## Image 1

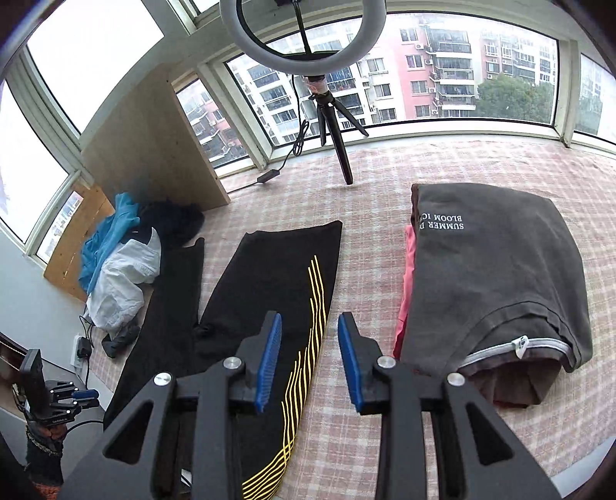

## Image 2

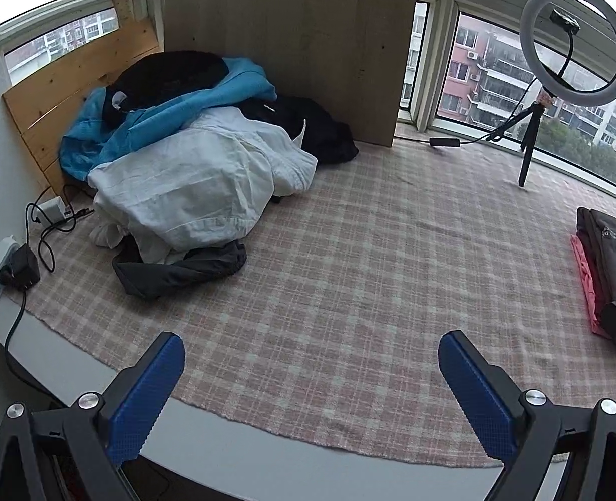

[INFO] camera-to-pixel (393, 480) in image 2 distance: 235 mm.
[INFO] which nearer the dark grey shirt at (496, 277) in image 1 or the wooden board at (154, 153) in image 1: The dark grey shirt.
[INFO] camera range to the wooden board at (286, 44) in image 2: 503 mm.
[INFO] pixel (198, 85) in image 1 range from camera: 422 mm.
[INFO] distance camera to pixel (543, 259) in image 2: 415 mm.
